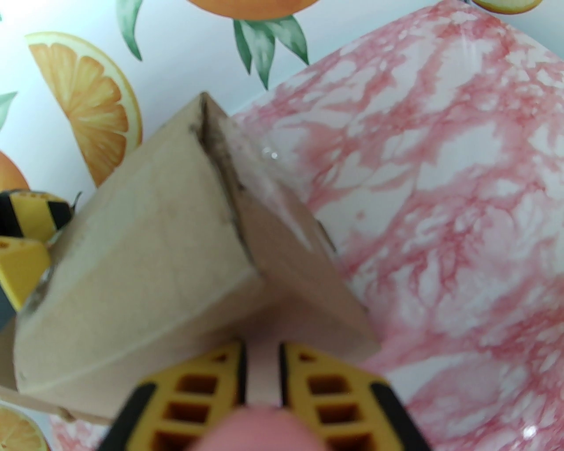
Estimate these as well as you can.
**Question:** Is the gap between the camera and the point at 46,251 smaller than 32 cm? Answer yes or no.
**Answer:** Yes.

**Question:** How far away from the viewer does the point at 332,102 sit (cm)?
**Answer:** The point at 332,102 sits about 34 cm away.

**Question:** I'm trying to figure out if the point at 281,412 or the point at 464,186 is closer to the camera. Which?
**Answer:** The point at 281,412.

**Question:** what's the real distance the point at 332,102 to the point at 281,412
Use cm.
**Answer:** Roughly 35 cm.

